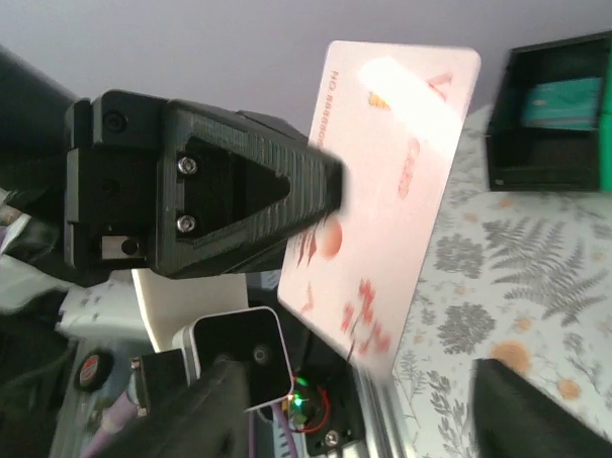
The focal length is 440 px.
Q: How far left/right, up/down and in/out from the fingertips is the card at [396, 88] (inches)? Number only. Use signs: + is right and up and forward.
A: (0.3, 2.2, 1.8)
